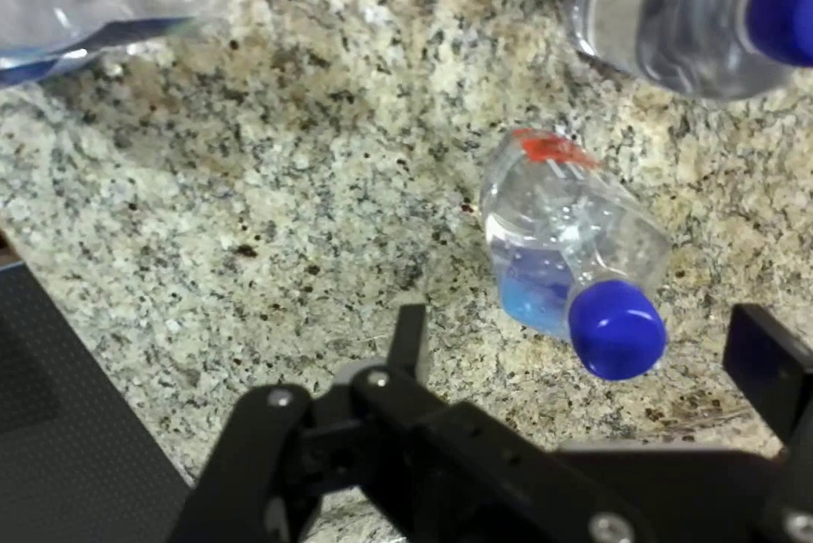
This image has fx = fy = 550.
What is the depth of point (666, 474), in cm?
9.1
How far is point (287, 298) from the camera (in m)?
0.366
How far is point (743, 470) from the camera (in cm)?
9.2
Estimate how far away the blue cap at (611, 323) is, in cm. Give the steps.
True size ≈ 3.3 cm
Opposite edges: (589, 286), (640, 373)
Apparent size = √((640 - 589)² + (373 - 286)²) = 101 px
Depth = focal length · true size / apparent size = 550 · 3.3 / 101 = 18.0 cm
